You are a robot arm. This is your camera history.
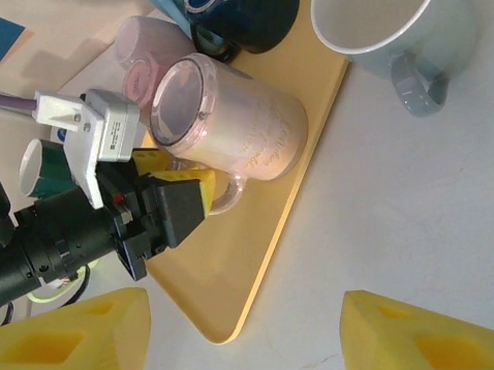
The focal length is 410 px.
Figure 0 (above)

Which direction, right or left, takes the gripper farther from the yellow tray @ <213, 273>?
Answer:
right
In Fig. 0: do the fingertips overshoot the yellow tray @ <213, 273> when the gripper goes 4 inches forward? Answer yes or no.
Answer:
no
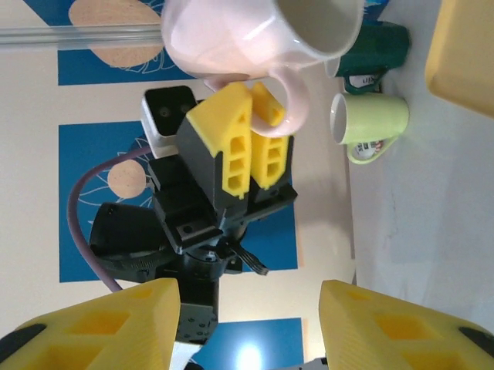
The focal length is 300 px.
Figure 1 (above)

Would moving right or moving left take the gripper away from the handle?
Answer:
left
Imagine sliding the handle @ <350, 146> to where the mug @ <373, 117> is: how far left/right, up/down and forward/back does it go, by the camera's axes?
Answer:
right by 1.0 inches, then up by 1.6 inches, then back by 1.2 inches
